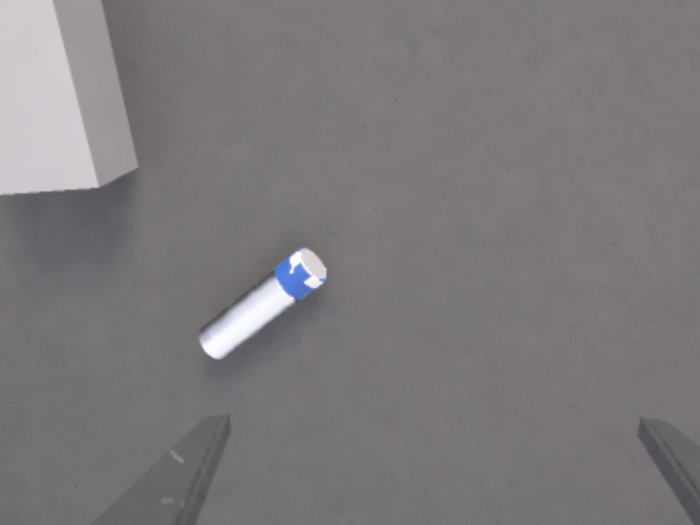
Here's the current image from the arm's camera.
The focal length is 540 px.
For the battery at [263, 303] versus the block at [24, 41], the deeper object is the battery.
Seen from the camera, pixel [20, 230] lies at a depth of 205 mm.
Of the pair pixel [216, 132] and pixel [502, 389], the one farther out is pixel [502, 389].
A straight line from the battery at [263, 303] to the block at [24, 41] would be 106 mm long.
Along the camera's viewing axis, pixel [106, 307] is 215 mm out.
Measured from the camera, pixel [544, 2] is 154 mm away.
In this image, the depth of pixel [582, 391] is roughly 209 mm.
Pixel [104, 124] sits 170 mm from the camera.
